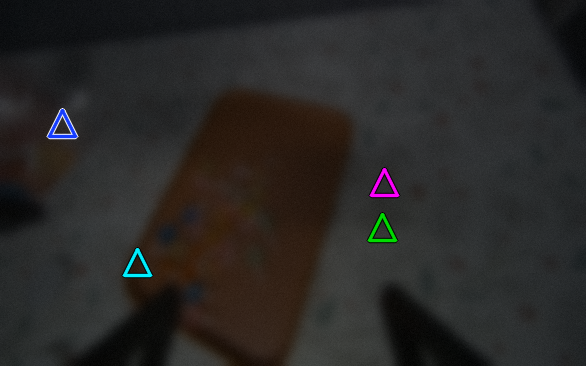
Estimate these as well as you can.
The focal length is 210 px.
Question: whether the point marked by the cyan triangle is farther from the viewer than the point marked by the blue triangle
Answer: yes

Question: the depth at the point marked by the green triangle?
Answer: 24.1 centimetres

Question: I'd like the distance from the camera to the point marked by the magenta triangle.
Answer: 25.9 centimetres

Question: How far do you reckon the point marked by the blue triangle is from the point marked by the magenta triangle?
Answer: 30.1 centimetres

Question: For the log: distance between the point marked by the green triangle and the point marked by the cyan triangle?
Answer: 31.2 centimetres

